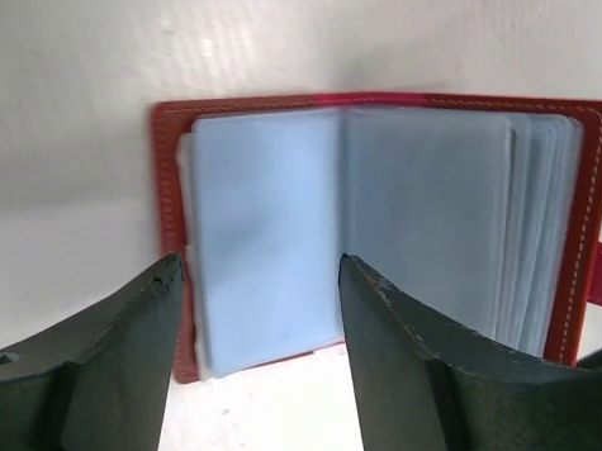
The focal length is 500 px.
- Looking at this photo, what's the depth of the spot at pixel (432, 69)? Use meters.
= 0.190
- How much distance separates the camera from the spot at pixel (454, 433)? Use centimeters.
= 6.3
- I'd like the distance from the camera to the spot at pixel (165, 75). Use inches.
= 6.0
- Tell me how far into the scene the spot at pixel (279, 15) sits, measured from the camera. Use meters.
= 0.161
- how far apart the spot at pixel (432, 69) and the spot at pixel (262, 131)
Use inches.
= 2.8
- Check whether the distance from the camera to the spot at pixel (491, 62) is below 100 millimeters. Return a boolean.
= false
